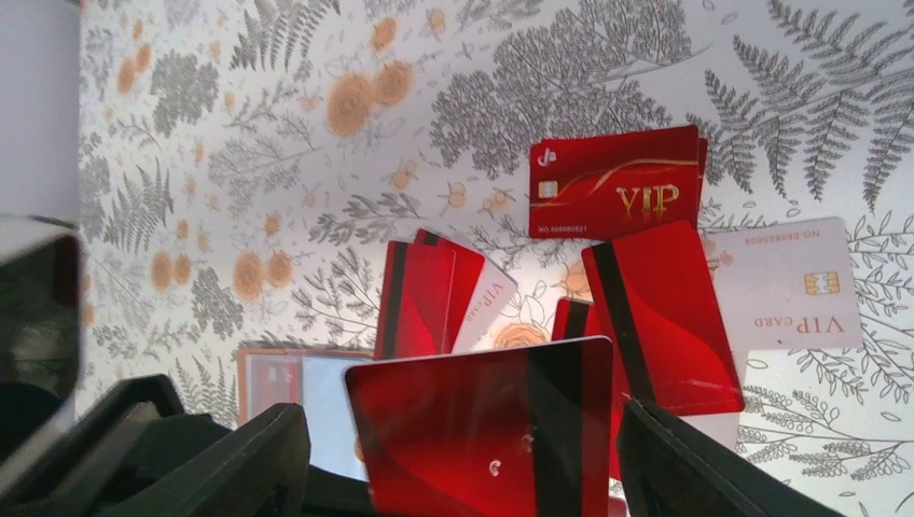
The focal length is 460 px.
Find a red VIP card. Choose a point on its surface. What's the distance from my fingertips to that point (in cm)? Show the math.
Where the fingertips would meet: pixel (468, 427), depth ≈ 9.5 cm
Red VIP card: pixel (484, 425), depth ≈ 9.3 cm
Ahead = object depth - fingertip depth = 9.3 - 9.5 = -0.2 cm
Right of the fingertips ≈ 0.3 cm
Down from the fingertips ≈ -0.1 cm
Total distance = √(ahead² + right² + down²) = √((-0.2)² + 0.3² + (-0.1)²) = 0.4 cm
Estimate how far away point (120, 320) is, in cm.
51.6
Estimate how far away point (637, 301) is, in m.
0.229
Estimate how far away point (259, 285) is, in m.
0.389
